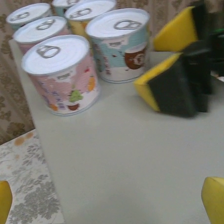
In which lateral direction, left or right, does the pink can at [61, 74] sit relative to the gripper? Left
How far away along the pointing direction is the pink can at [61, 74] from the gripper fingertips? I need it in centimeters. 11.6cm
